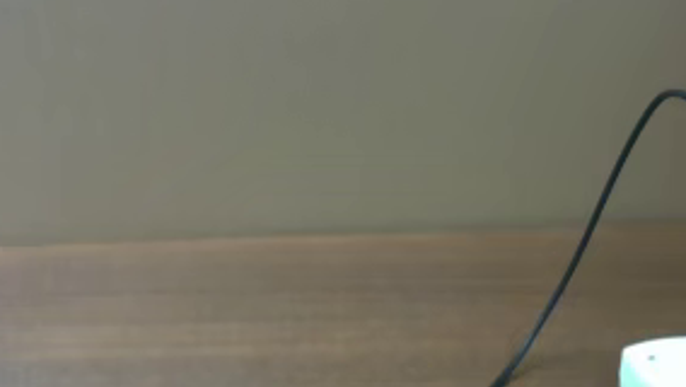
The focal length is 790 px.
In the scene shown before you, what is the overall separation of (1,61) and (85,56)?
0.218 ft

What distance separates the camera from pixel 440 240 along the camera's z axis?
603 mm

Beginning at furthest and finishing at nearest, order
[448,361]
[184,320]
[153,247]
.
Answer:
[153,247] → [184,320] → [448,361]

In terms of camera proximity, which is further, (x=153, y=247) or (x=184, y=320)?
(x=153, y=247)

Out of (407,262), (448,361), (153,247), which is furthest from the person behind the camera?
(153,247)

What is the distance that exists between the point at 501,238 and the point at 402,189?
3.41 inches

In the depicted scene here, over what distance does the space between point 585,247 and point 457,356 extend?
166mm

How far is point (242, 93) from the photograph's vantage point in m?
0.607

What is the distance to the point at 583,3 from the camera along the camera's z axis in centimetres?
54.8

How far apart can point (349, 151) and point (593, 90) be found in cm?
18.9

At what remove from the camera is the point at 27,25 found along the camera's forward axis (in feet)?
2.003

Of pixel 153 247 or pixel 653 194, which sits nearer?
pixel 653 194

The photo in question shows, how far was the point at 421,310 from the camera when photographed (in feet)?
1.659

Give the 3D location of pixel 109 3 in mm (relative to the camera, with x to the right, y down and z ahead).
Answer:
(-165, -135, 595)

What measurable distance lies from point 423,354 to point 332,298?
9.6 cm

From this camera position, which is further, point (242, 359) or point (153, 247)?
point (153, 247)

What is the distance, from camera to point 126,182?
2.129ft

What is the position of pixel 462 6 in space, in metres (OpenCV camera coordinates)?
(0.086, -0.131, 0.560)

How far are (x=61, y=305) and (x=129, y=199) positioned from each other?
11.6 cm

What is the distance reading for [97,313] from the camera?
0.551m

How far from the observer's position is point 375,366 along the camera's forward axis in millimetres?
451

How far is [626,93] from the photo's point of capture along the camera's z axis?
56.7 centimetres

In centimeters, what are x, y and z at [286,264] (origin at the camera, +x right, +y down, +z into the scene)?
(-4.1, 5.4, 59.0)
